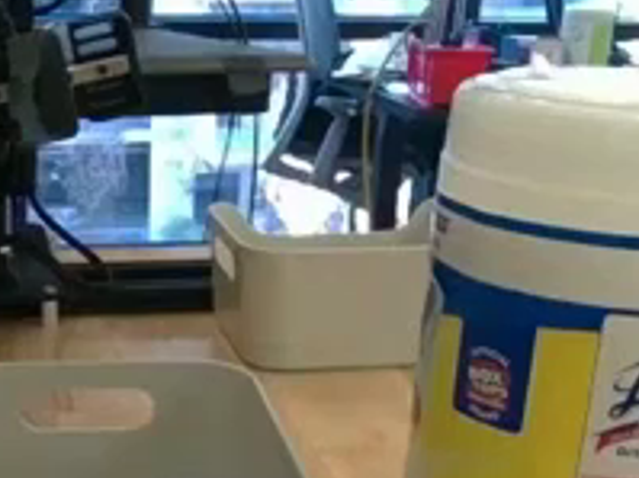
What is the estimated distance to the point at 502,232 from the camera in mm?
298

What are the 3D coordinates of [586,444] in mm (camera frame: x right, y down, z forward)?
(71, 56, 296)

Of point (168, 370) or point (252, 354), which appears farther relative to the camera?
point (252, 354)

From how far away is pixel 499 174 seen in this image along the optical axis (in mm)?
298

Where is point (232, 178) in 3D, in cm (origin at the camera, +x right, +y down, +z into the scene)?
(-29.8, -20.0, 352.4)

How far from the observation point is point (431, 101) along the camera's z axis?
8.443 feet

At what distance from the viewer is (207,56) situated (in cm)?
118.6

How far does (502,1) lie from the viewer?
3.956 m

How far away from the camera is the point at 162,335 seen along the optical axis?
0.715m

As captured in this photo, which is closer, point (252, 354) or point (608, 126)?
point (608, 126)

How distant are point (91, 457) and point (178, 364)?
0.184ft

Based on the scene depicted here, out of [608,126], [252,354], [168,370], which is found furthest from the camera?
[252,354]

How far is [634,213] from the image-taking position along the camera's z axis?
28.1 cm

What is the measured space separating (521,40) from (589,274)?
244.7cm

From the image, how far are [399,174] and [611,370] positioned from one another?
8.954ft

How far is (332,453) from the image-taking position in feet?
1.827

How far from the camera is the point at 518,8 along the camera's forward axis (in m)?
3.958

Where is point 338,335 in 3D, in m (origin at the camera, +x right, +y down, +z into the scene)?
(0.010, 0.062, 0.672)

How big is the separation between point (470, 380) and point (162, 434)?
0.182 metres

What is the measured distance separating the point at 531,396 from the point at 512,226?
4.7 centimetres

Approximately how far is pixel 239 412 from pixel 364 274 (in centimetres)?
23.4

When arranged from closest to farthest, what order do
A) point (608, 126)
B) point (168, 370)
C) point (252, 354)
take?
point (608, 126) → point (168, 370) → point (252, 354)
